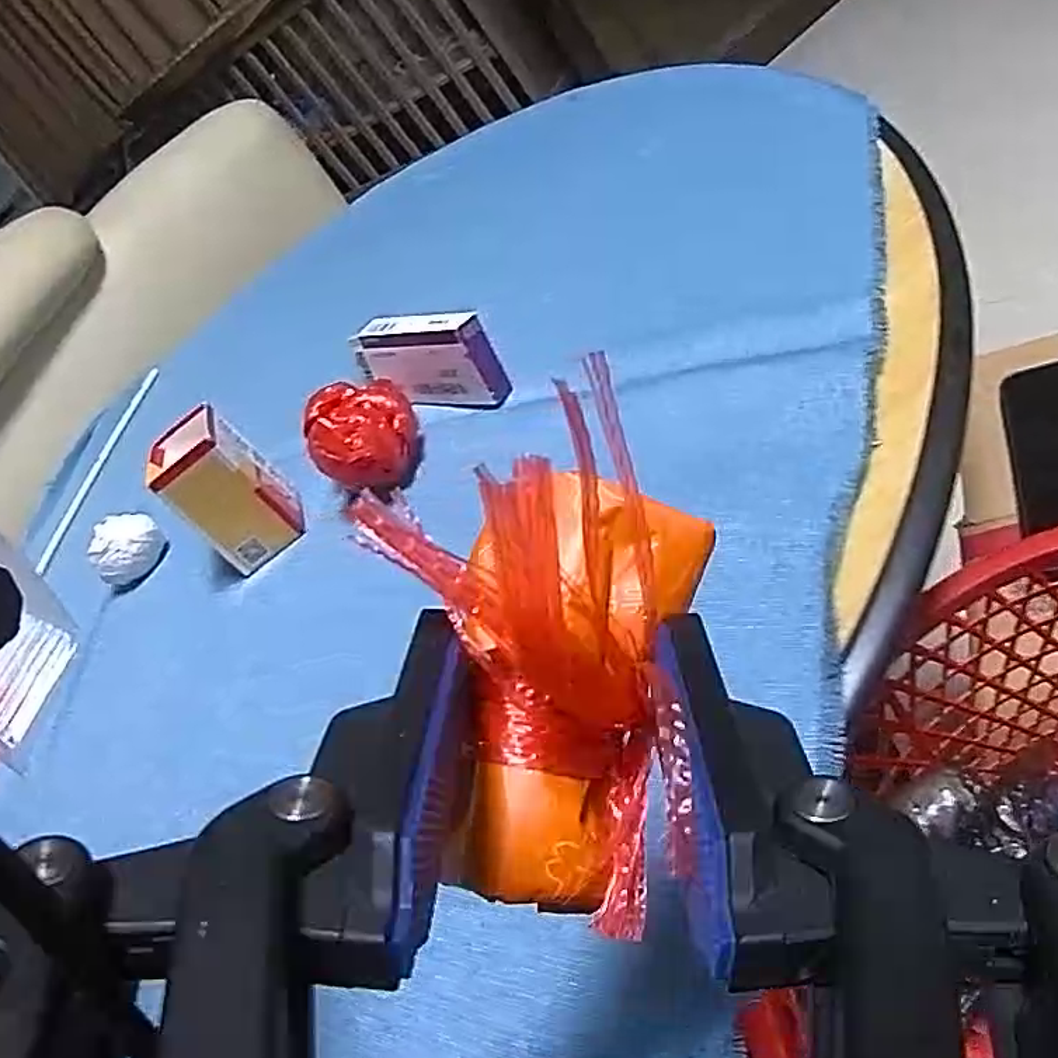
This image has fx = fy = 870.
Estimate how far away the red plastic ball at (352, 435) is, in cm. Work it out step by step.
True span: about 5.8 cm
Endpoints: (305, 435), (418, 435)
Apparent span = 418 - 305 = 113 px
Distance = focal length * true span / apparent span = 870 * 5.8 / 113 = 44.7 cm
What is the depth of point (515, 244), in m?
0.586
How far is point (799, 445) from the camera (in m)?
0.307
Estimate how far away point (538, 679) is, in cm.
12.3
